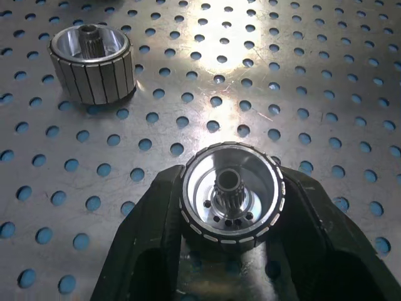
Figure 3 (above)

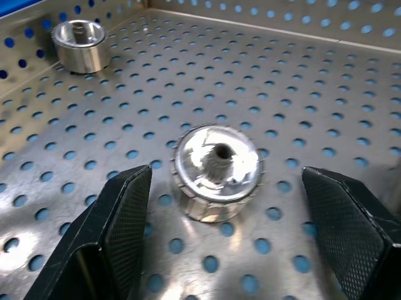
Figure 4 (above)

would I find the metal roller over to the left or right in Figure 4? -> left
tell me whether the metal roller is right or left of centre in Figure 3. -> left
